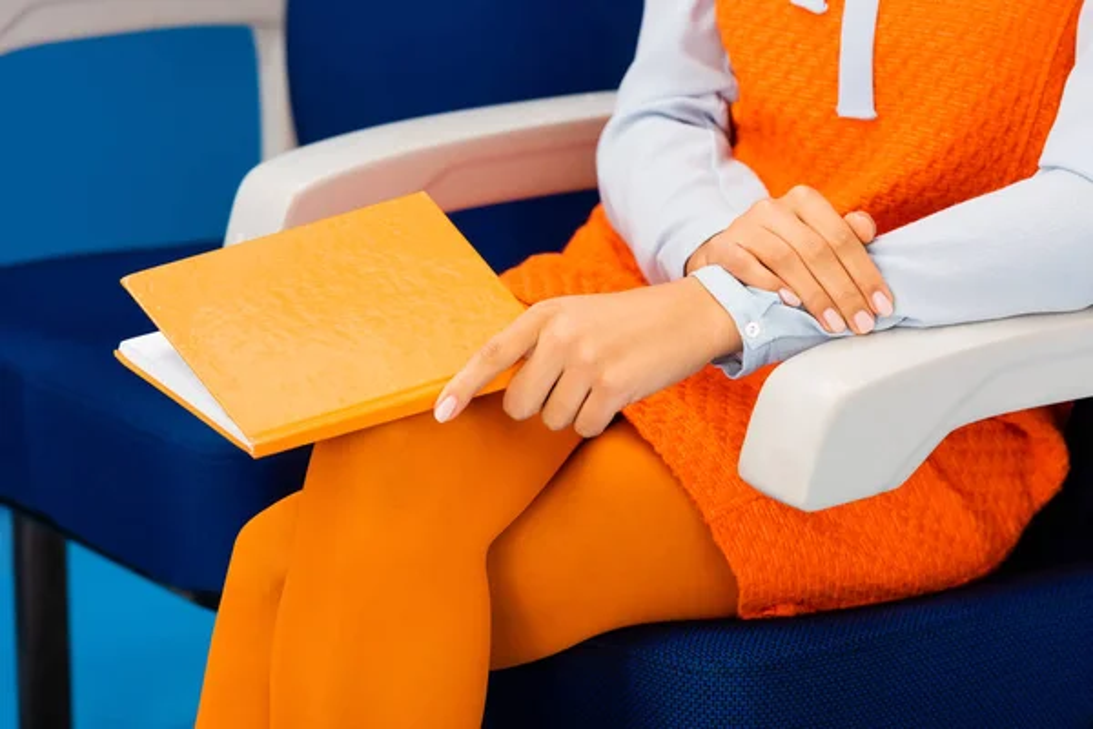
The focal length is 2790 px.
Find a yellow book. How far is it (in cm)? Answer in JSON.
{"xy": [317, 325], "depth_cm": 151.9}
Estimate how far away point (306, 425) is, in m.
1.419
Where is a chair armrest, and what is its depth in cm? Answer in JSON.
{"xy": [430, 163], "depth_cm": 188.6}
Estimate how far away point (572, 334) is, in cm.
149.8
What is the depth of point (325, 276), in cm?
156.9
